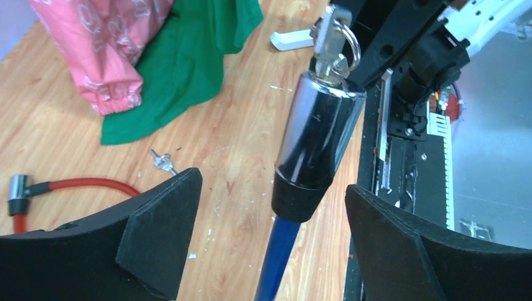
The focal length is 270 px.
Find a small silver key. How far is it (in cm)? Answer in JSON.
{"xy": [163, 163], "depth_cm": 44.6}
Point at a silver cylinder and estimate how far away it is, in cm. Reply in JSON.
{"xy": [327, 103], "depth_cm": 9.1}
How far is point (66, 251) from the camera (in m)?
0.06
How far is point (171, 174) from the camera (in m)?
0.45
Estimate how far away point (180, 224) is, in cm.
13.7
